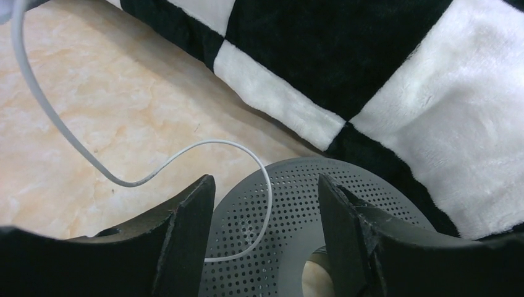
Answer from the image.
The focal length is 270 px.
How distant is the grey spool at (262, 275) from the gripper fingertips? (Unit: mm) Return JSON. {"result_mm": 65}
